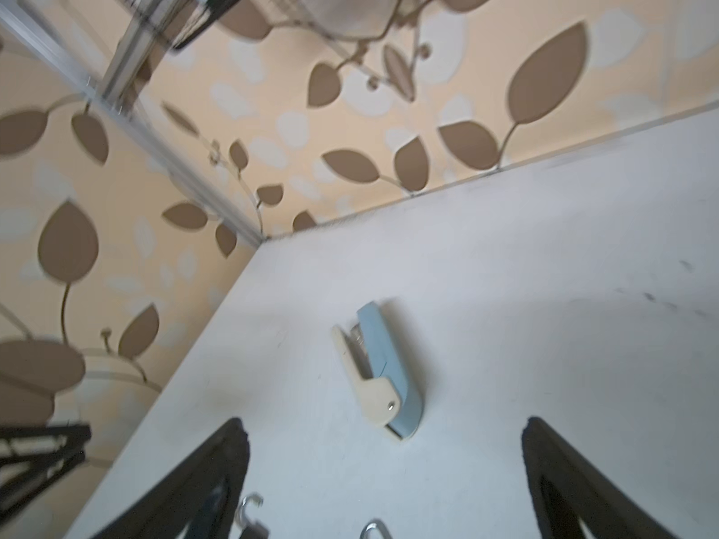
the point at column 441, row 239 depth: 418 mm
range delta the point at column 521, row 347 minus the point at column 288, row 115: -280 mm
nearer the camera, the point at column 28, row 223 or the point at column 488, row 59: the point at column 488, row 59
